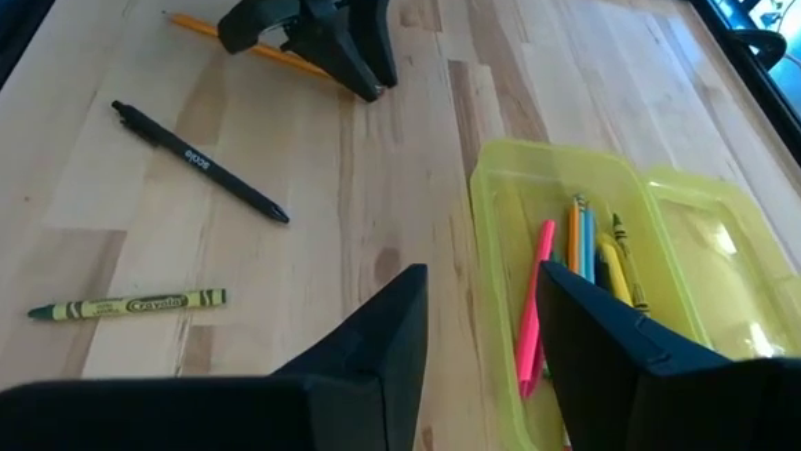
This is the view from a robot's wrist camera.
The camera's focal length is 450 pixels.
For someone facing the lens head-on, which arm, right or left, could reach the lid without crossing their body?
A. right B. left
B. left
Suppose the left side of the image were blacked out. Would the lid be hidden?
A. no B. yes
A. no
